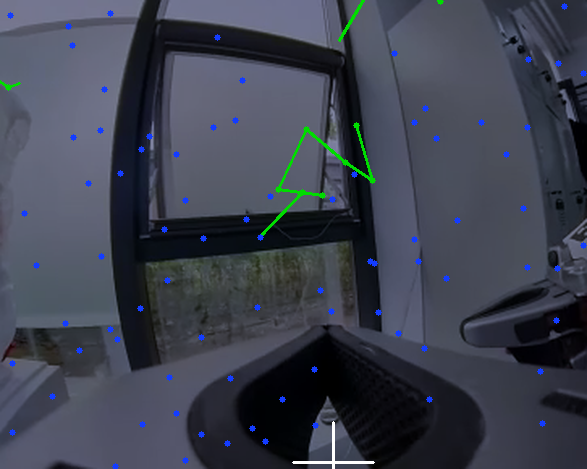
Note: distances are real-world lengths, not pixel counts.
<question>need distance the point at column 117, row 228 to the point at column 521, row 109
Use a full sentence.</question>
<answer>The distance separating the point at column 117, row 228 and the point at column 521, row 109 is roughly 1.153 m.</answer>
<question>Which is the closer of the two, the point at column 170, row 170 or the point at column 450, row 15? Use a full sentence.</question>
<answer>Weighing the point at column 170, row 170 against the point at column 450, row 15 for camera distance, the nearer is the point at column 450, row 15.</answer>
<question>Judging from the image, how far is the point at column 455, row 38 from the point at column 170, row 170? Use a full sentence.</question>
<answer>From the point at column 455, row 38 to the point at column 170, row 170 it is 1.124 m.</answer>
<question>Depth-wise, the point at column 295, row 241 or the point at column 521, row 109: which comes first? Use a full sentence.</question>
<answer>Out of the point at column 295, row 241 and the point at column 521, row 109, closest to the camera is the point at column 521, row 109.</answer>
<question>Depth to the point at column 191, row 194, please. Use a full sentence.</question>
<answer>The point at column 191, row 194 is at a depth of 0.963 m.</answer>
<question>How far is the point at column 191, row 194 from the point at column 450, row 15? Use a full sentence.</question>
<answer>A straight line from the point at column 191, row 194 to the point at column 450, row 15 would be 1.139 m long.</answer>
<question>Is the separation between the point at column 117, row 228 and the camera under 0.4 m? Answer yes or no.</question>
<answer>no</answer>
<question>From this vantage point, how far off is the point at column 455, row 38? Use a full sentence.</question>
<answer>The point at column 455, row 38 has a depth from the camera of 0.505 m.</answer>
